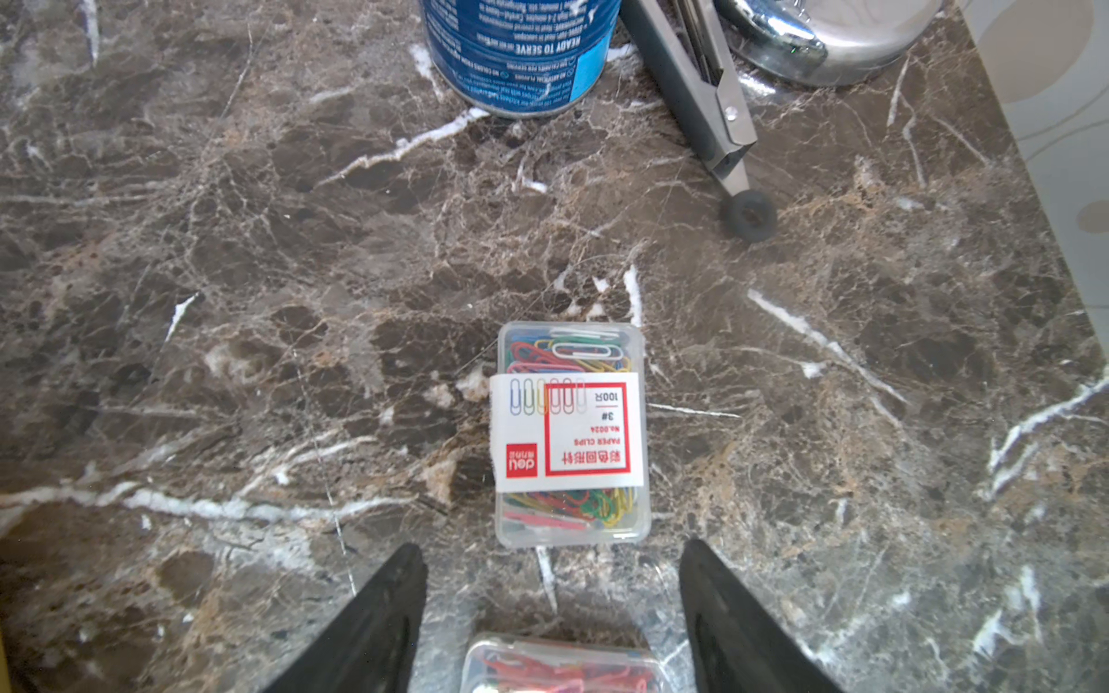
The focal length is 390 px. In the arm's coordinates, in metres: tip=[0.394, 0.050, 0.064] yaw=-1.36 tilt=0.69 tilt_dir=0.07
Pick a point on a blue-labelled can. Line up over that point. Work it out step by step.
Blue-labelled can: at (515, 53)
Spot straight below the gripper: (544, 535)
Error right in the image ≈ -0.014 m
Error up in the image ≈ 0.156 m
Image right, in the arm's axes = (cos(yaw), sin(yaw)) = (cos(-1.36), sin(-1.36)) = (0.209, -0.978)
Image up, in the arm's axes = (-sin(yaw), cos(yaw)) = (0.978, 0.209)
Move = error right * image right + error up * image up = -0.014 * (0.209, -0.978) + 0.156 * (0.978, 0.209) = (0.150, 0.046) m
New position = tip + move = (0.394, 0.050) + (0.150, 0.046) = (0.544, 0.096) m
Distance to move = sqrt(0.150^2 + 0.046^2) = 0.157 m
Already lined up (within 0.02 m)? 0.157 >= 0.02, so no
